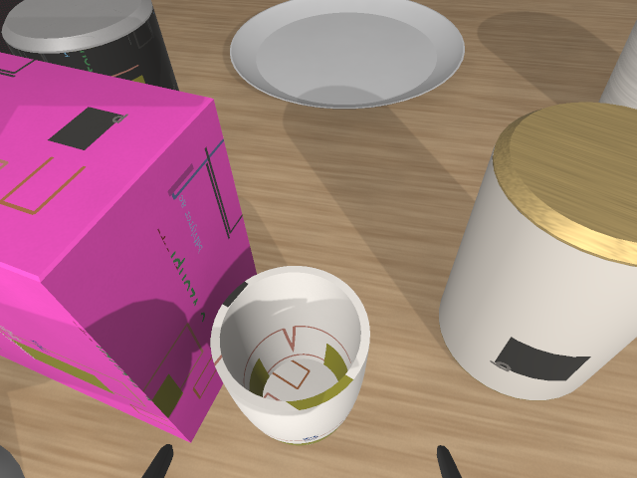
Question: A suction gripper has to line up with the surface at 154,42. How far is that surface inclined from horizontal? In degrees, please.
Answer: about 90°

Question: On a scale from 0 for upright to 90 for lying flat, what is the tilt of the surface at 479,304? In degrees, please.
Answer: about 0°

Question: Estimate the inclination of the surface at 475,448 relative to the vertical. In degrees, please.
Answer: about 90°

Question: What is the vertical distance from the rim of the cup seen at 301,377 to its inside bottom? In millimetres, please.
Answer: about 63 millimetres

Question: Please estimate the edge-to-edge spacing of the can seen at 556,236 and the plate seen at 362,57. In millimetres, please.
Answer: about 146 millimetres

